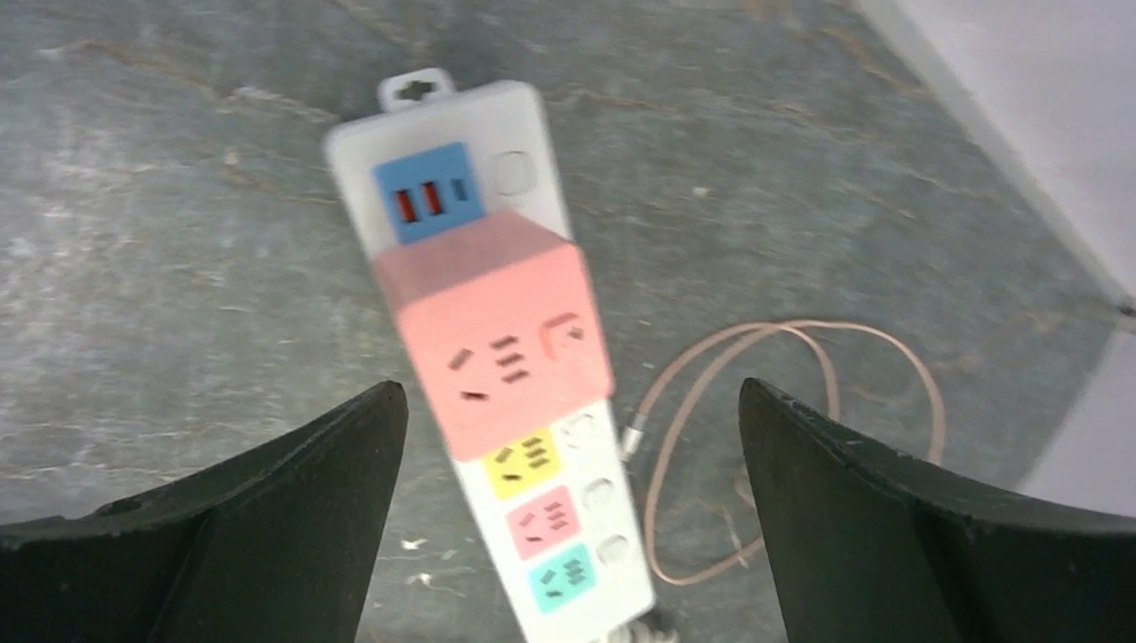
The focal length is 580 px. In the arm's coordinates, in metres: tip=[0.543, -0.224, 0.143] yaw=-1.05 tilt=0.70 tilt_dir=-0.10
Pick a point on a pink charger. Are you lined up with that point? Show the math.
Pink charger: at (486, 287)
Where the gripper would land if lowered straight down: (518, 348)
Error right in the picture ≈ -0.009 m
Error up in the picture ≈ 0.020 m
Picture right, in the arm's axes = (cos(yaw), sin(yaw)) = (cos(-1.05), sin(-1.05)) = (0.498, -0.867)
Picture up, in the arm's axes = (-sin(yaw), cos(yaw)) = (0.867, 0.498)
Move = error right × picture right + error up × picture up = -0.009 × (0.498, -0.867) + 0.020 × (0.867, 0.498) = (0.013, 0.018) m
Goal = tip + move = (0.543, -0.224) + (0.013, 0.018) = (0.556, -0.206) m
Length of the move = √(0.013² + 0.018²) = 0.022 m
Lined up (within 0.02 m)? 0.022 ≥ 0.02, so no
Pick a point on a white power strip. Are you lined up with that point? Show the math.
White power strip: at (444, 166)
Where the gripper would land if lowered straight down: (518, 348)
Error right in the picture ≈ -0.005 m
Error up in the picture ≈ 0.051 m
Picture right, in the arm's axes = (cos(yaw), sin(yaw)) = (cos(-1.05), sin(-1.05)) = (0.498, -0.867)
Picture up, in the arm's axes = (-sin(yaw), cos(yaw)) = (0.867, 0.498)
Move = error right × picture right + error up × picture up = -0.005 × (0.498, -0.867) + 0.051 × (0.867, 0.498) = (0.042, 0.030) m
Goal = tip + move = (0.543, -0.224) + (0.042, 0.030) = (0.585, -0.194) m
Length of the move = √(0.042² + 0.030²) = 0.052 m
Lined up (within 0.02 m)? 0.052 ≥ 0.02, so no
